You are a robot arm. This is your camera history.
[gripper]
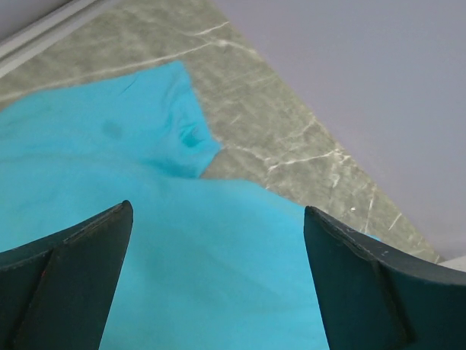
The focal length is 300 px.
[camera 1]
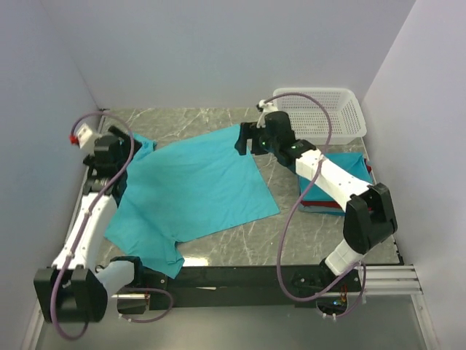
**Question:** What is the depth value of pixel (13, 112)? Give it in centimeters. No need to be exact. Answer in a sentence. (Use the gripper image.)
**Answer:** Seen from the camera, pixel (13, 112) lies at a depth of 31 centimeters.

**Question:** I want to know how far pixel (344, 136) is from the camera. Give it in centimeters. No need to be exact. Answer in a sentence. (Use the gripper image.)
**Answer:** Along the camera's viewing axis, pixel (344, 136) is 56 centimeters out.

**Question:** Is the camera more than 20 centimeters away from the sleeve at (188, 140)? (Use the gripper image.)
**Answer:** yes

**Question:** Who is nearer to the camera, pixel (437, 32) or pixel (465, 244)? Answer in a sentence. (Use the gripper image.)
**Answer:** For pixel (437, 32) versus pixel (465, 244), closer to the camera is pixel (437, 32).

